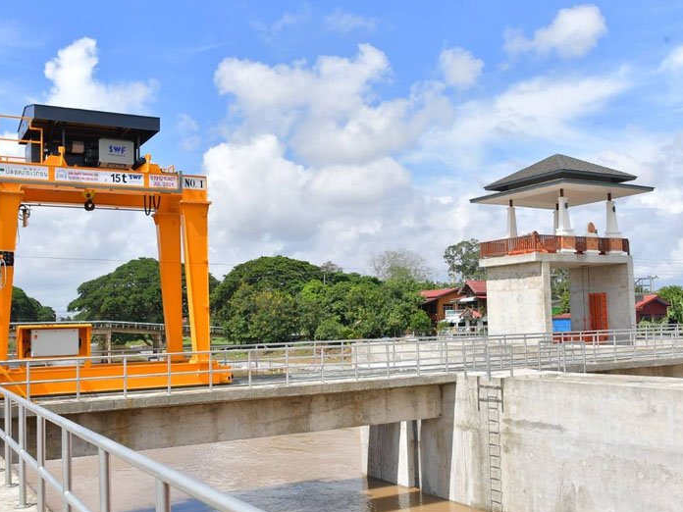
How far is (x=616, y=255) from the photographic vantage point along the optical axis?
33.8 metres

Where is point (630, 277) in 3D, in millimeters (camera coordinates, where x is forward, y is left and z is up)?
(34334, -13351, -990)

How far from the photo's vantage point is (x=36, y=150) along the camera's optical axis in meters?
17.7

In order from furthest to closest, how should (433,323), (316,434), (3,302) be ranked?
(433,323), (316,434), (3,302)

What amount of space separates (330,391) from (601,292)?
22.1m

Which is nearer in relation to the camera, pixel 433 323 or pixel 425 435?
pixel 425 435

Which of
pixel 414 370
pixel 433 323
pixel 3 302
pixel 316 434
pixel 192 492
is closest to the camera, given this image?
pixel 192 492

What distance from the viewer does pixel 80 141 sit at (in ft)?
59.4

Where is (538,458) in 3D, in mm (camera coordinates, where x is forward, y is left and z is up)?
(16620, -4445, -4587)

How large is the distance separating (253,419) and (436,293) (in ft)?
189

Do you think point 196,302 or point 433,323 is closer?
point 196,302

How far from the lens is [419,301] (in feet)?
198

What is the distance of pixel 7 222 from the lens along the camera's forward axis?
1622 centimetres

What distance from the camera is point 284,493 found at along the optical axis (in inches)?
792

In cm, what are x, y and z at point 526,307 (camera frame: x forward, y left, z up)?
(3230, -808, -226)

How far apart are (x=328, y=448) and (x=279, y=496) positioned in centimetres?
790

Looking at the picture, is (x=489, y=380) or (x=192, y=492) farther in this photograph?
(x=489, y=380)

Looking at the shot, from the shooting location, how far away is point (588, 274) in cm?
3589

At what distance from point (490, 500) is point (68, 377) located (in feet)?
33.8

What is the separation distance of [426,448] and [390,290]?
39.3 m

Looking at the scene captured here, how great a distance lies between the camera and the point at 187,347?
61990mm

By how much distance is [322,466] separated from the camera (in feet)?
79.1

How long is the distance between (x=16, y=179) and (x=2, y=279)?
2.25 m
